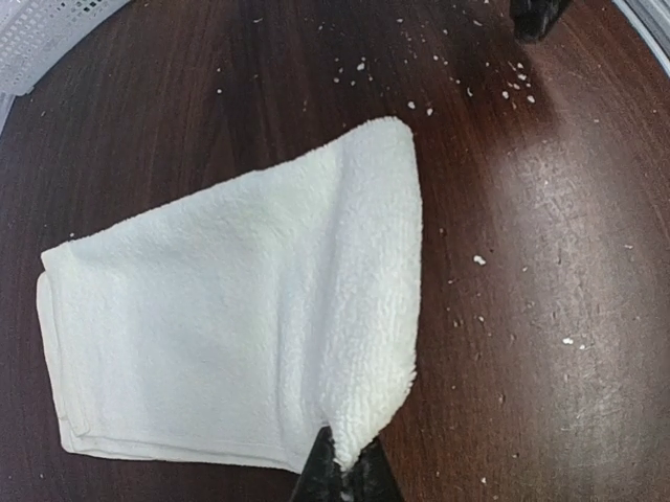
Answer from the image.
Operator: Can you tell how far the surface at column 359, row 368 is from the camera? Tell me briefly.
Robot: Somewhere near 85 millimetres.
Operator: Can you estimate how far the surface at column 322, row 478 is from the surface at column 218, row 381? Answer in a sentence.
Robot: The distance is about 94 millimetres.
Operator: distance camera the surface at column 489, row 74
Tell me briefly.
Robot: Approximately 154 millimetres.
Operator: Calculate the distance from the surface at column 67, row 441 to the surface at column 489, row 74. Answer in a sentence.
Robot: It's about 344 millimetres.
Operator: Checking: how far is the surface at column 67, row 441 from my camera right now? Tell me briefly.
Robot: About 167 millimetres.
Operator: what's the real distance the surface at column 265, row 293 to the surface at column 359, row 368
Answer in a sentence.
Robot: It comes to 70 millimetres.
